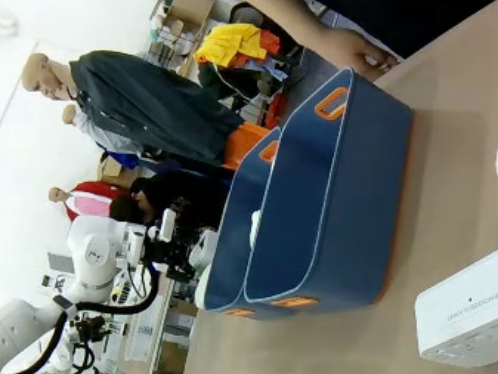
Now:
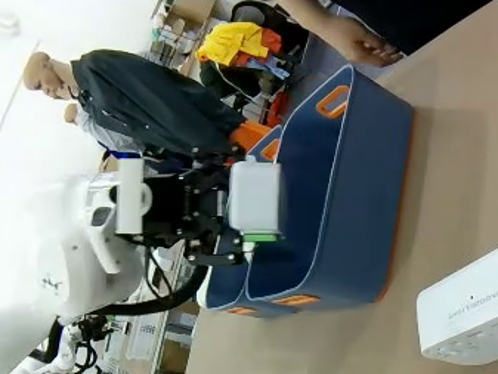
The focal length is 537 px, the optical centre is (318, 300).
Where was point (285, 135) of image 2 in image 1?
[284, 136]
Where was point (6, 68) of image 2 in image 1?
[5, 69]
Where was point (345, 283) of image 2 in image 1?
[343, 284]
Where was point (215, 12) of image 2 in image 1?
[213, 13]
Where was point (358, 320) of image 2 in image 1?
[356, 321]
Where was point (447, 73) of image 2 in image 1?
[445, 75]
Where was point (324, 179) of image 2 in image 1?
[322, 181]
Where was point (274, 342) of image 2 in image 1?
[272, 343]
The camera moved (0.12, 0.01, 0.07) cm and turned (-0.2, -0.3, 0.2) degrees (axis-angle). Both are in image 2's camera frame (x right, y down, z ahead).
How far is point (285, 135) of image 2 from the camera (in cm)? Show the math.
Same point in image 1: (284, 136)
Lens distortion: too large to triangulate
Depth by eye ≈ 75.5 cm
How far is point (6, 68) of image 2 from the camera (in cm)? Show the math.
Same point in image 1: (5, 69)
Lens distortion: too large to triangulate
Depth by eye ≈ 458.2 cm
